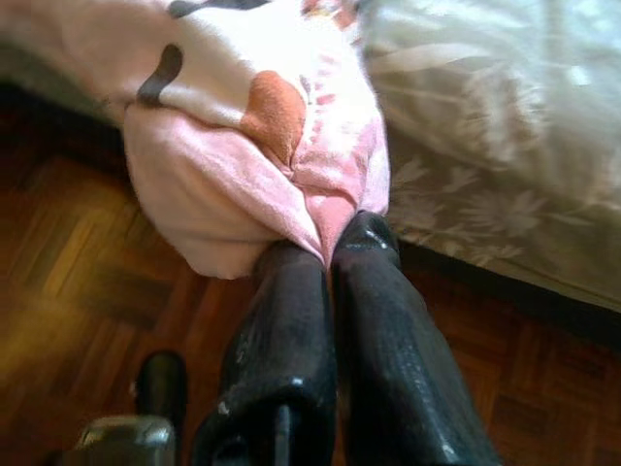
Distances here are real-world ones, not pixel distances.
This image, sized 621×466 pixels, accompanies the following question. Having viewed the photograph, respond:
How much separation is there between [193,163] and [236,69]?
27 mm

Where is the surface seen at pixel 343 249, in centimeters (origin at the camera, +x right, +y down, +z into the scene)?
(0.8, 0.4, 8.2)

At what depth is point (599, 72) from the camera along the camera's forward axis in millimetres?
376

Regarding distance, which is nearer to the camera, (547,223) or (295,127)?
(295,127)

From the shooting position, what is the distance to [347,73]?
11.6 centimetres

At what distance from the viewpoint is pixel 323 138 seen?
0.320 ft

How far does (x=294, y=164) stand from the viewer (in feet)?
0.306

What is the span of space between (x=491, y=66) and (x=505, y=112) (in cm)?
4.3

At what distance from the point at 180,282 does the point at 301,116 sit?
0.617m

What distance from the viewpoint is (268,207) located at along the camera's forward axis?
0.084 meters

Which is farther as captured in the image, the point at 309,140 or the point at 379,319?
the point at 309,140

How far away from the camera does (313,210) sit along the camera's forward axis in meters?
0.086

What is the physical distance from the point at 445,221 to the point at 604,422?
0.760 meters

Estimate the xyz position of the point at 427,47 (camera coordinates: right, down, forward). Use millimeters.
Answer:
(104, -155, 326)

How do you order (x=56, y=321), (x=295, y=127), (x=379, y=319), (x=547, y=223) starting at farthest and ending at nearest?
(x=56, y=321) → (x=547, y=223) → (x=295, y=127) → (x=379, y=319)

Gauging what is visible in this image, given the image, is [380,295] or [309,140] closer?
[380,295]

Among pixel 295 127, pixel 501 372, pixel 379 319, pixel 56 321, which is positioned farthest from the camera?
pixel 501 372

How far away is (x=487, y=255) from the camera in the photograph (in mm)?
566

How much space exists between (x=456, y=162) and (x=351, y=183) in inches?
13.39

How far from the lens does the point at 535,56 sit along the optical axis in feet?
1.162

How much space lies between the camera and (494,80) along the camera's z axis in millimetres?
344

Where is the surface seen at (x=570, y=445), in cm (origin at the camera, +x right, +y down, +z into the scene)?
(58.7, 47.8, 84.5)
